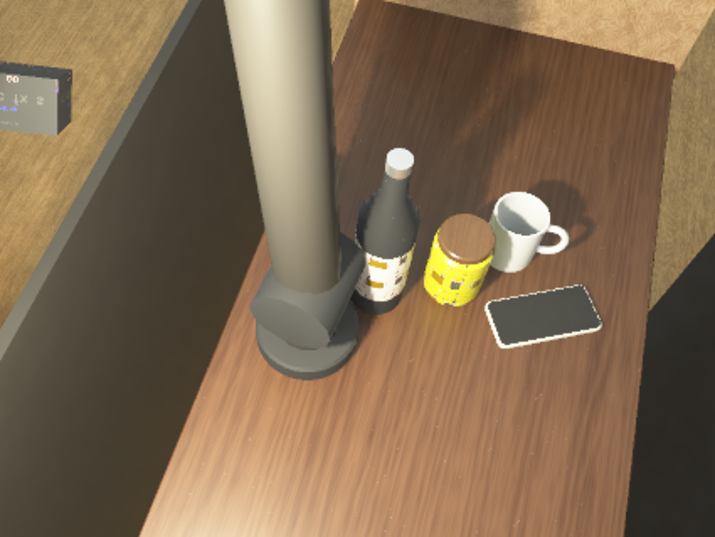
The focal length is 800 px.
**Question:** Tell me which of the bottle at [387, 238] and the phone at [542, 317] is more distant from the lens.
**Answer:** phone

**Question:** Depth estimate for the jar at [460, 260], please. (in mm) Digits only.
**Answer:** 1031

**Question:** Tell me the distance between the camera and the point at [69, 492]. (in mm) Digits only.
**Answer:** 1252

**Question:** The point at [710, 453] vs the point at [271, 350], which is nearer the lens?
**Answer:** point at [271, 350]

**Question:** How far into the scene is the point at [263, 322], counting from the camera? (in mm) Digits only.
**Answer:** 978

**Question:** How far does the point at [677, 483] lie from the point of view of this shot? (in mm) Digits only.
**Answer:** 1590

